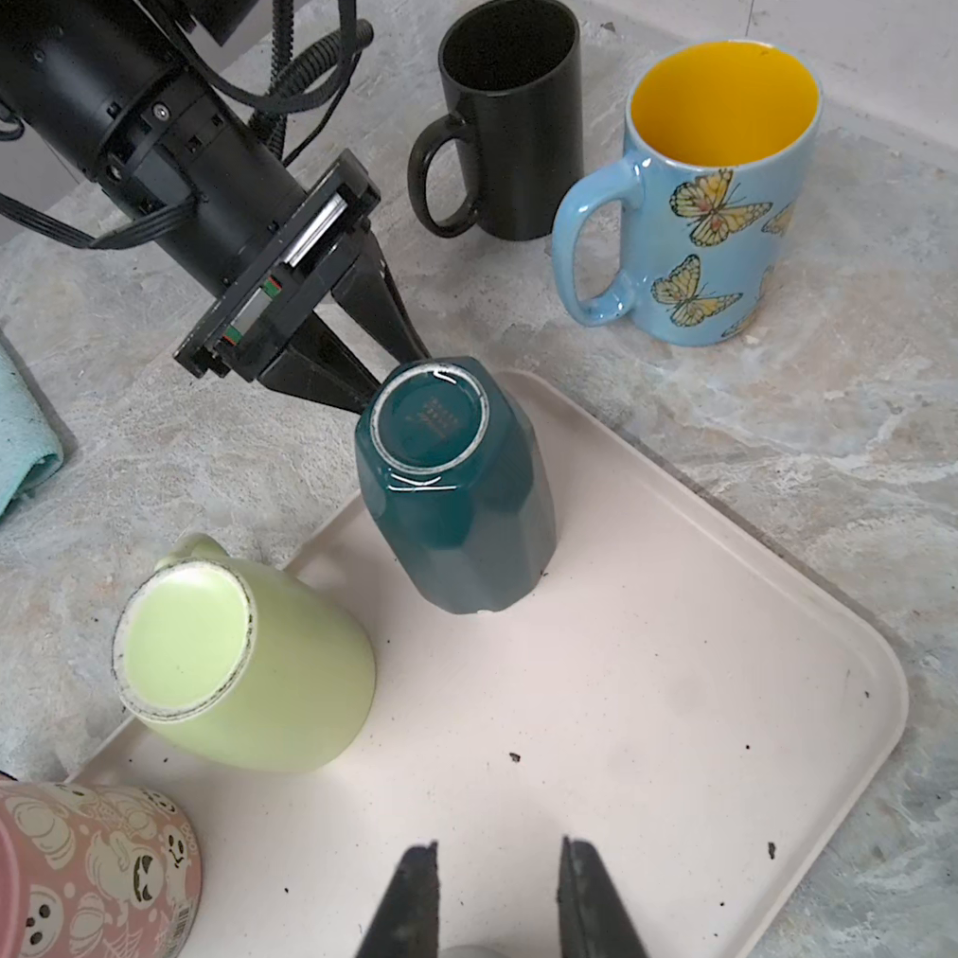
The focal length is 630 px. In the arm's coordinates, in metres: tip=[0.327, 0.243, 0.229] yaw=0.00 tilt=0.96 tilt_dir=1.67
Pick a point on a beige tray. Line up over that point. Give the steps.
Beige tray: pixel (603, 693)
Where the gripper would land: (560, 878)
Error right in the picture ≈ 0.025 m
Error up in the picture ≈ 0.072 m
Picture right, in the arm's axes = (cos(yaw), sin(yaw)) = (cos(0.00), sin(0.00)) = (1.000, 0.000)
Picture up, in the arm's axes = (-sin(yaw), cos(yaw)) = (0.000, 1.000)
Move = error right · picture right + error up · picture up = 0.025 · (1.000, 0.000) + 0.072 · (0.000, 1.000) = (0.025, 0.072) m
Goal = tip + move = (0.327, 0.243) + (0.025, 0.072) = (0.352, 0.315) m
Length of the move = √(0.025² + 0.072²) = 0.076 m
Lined up already (within 0.02 m)? 0.076 ≥ 0.02, so no
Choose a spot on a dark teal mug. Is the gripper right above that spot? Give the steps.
Dark teal mug: pixel (456, 487)
Where the gripper would land: (560, 878)
Error right in the picture ≈ -0.028 m
Error up in the picture ≈ 0.125 m
Picture right, in the arm's axes = (cos(yaw), sin(yaw)) = (cos(0.00), sin(0.00)) = (1.000, 0.000)
Picture up, in the arm's axes = (-sin(yaw), cos(yaw)) = (0.000, 1.000)
Move = error right · picture right + error up · picture up = -0.028 · (1.000, 0.000) + 0.125 · (0.000, 1.000) = (-0.028, 0.125) m
Goal = tip + move = (0.327, 0.243) + (-0.028, 0.125) = (0.299, 0.368) m
Length of the move = √((-0.028)² + 0.125²) = 0.128 m
Lined up (within 0.02 m)? 0.128 ≥ 0.02, so no
